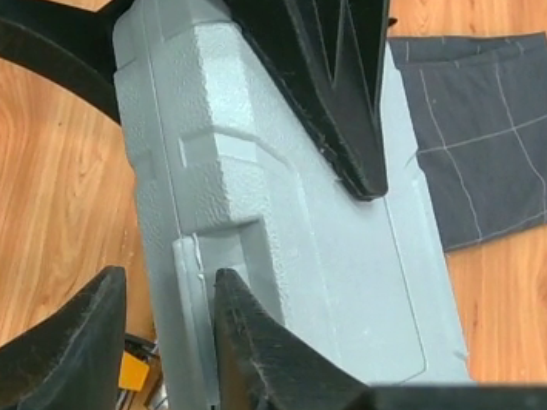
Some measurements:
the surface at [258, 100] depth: 0.162m
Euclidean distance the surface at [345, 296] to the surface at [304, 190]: 0.033m
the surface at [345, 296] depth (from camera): 0.176m
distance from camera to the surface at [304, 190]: 0.171m
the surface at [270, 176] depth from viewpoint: 0.160m
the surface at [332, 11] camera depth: 0.178m
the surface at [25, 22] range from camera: 0.167m
